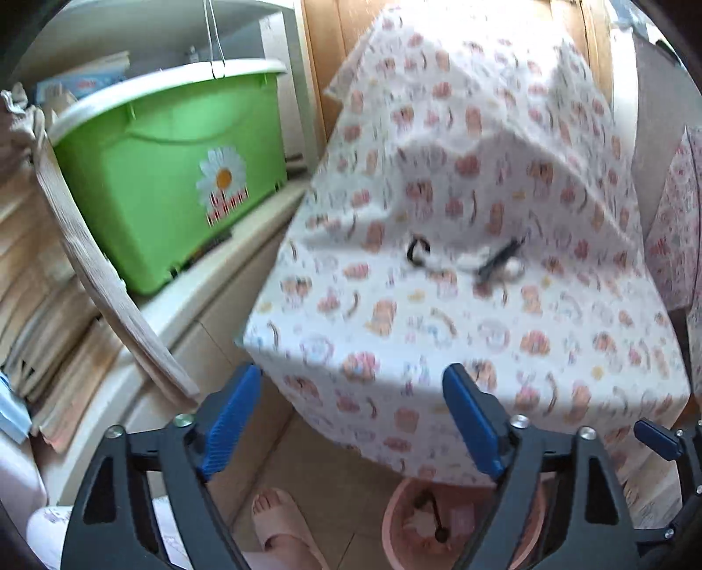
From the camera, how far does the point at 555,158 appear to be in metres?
0.23

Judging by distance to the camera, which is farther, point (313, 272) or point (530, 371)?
point (313, 272)

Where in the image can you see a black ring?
(418, 251)

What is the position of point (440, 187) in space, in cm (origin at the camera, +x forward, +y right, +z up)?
(30.7, 11.5, 13.3)

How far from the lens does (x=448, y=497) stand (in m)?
0.41

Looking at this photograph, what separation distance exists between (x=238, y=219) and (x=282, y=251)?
148mm

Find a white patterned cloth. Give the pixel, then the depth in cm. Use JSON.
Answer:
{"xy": [461, 307], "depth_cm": 25.7}

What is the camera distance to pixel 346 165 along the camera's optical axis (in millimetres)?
391

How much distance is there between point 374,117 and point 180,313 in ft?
1.30

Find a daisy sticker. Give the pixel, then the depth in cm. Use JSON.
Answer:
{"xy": [223, 177], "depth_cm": 35.7}

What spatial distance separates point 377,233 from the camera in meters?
0.34

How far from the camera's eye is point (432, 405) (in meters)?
0.20

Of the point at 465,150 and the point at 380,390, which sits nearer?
the point at 380,390

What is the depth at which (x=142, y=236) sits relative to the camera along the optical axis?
254 millimetres

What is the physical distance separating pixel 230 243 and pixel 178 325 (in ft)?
0.50

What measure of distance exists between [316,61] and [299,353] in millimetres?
701

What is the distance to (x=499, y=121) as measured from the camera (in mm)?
240

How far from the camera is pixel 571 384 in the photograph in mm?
167

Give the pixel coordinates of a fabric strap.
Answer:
(110,285)

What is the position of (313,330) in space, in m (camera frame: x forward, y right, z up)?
(0.257, -0.034, -0.036)

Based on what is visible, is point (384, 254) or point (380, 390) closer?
point (380, 390)
